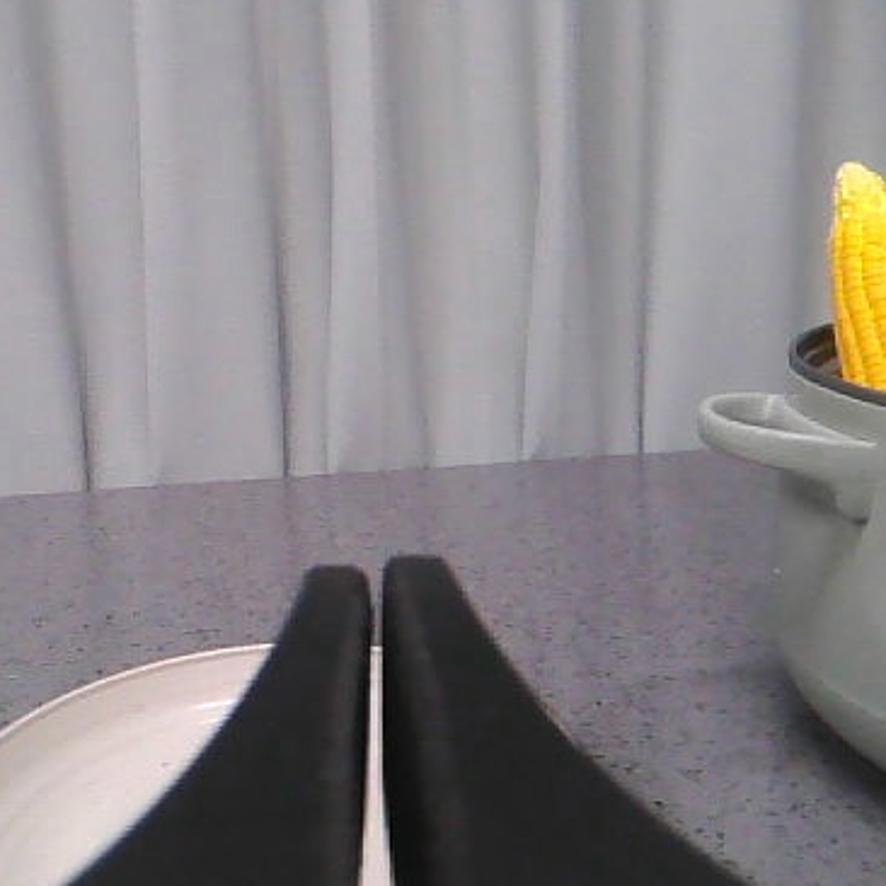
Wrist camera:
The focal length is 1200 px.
Counting only the direction the gripper points, the white plate is ahead of the jaw tips by nine inches.
The up/down offset of the white plate from the tool axis, in the tool frame, is eight inches down.
To line the gripper up with the white plate, it needs to move four inches left.
